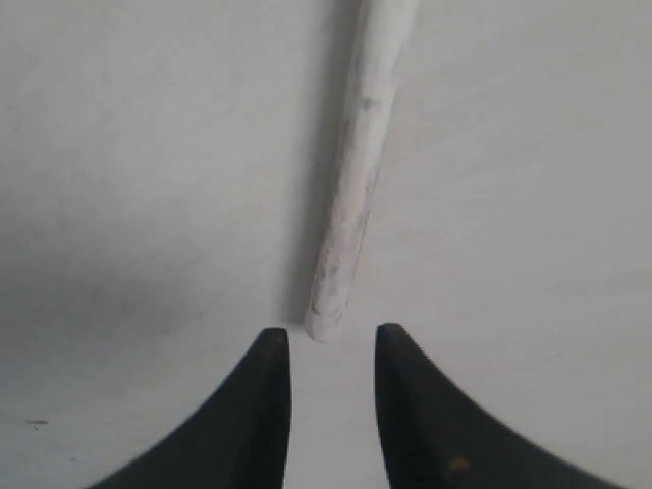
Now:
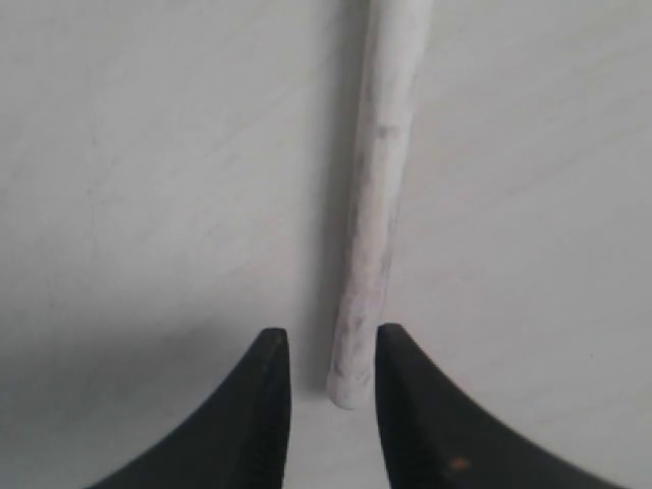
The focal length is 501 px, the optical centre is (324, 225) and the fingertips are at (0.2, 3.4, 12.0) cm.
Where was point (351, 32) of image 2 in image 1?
[346, 6]
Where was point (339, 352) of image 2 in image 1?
[316, 294]
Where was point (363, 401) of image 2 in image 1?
[334, 336]
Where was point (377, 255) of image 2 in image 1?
[355, 213]
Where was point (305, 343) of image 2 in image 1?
[286, 279]
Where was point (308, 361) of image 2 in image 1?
[289, 297]
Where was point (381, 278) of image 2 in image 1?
[357, 234]
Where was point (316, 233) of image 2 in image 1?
[302, 187]
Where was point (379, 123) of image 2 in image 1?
[364, 95]
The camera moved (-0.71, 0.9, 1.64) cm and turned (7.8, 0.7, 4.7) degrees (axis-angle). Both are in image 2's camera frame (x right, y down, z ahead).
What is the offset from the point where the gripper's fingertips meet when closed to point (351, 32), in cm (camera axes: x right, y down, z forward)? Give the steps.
In image 1: (346, 6)
Lens distortion: small
Without the rotation = (346, 6) rotated by (-7.8, -0.7, -4.7) degrees = (325, 82)
Parallax in y = 82 − 32 = 50 px
Pixels from centre = 82 − 225 = -143 px
Depth = (focal length × move down − pixels from centre × move ahead) / parallax = (501 × 0.9 − (-143) × 1.64) / 50 = (450.9 − (-234.52)) / 50 = 685.42 / 50 = 13.7 cm
Right of the camera = (x − centre x) × depth / focal length = (351 − 324) × 13.7 / 501 = 0.7 cm
Down from the camera = (y − centre y) × depth / focal length = (32 − 225) × 13.7 / 501 = -5.3 cm
Offset = (right, down, depth) − fingertips = (0.7, -5.3, 13.7) − (0.2, 3.4, 12.0) = (0.5, -8.7, 1.7) cm
Would the fingertips close on that exact spot? no
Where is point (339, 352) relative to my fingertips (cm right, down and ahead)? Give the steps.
In image 1: (316, 294)
Lens distortion: small
Without the rotation = (316, 294) rotated by (-7.8, -0.7, -4.7) degrees = (318, 366)
Parallax in x = 318 − 339 = -21 px
Pixels from centre = 318 − 324 = -6 px
Depth = (focal length × move right − pixels from centre × move ahead) / parallax = (501 × (-0.71) − (-6) × 1.64) / (-21) = (-355.71 − (-9.84)) / (-21) = -345.87 / (-21) = 16.5 cm
Right of the camera = (x − centre x) × depth / focal length = (339 − 324) × 16.5 / 501 = 0.5 cm
Down from the camera = (y − centre y) × depth / focal length = (352 − 225) × 16.5 / 501 = 4.2 cm
Offset = (right, down, depth) − fingertips = (0.5, 4.2, 16.5) − (0.2, 3.4, 12.0) = (0.3, 0.8, 4.5) cm
Would the fingertips close on that exact spot? no
